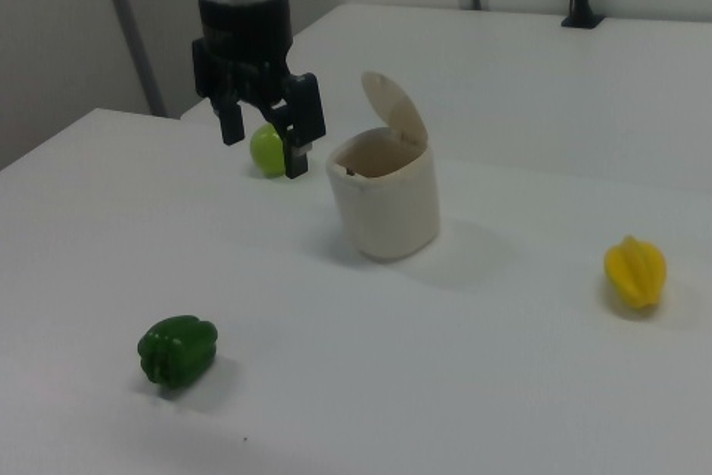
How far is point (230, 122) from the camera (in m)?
0.862
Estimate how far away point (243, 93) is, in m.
0.810
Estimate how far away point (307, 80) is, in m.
0.766
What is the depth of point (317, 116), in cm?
78.4
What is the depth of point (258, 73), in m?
0.780
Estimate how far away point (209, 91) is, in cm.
85.2
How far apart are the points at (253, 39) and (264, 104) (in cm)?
6.2
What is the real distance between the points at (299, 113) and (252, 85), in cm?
5.4
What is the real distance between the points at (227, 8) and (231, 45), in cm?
3.3
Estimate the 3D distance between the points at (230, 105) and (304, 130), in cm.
12.0
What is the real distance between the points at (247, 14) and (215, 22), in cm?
3.0
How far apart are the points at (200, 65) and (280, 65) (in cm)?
10.4
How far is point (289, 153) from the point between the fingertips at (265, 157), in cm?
5.7
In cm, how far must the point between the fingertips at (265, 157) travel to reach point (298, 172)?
5.7
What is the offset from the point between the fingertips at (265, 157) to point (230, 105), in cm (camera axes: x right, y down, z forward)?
-3.4, -4.9, 0.2
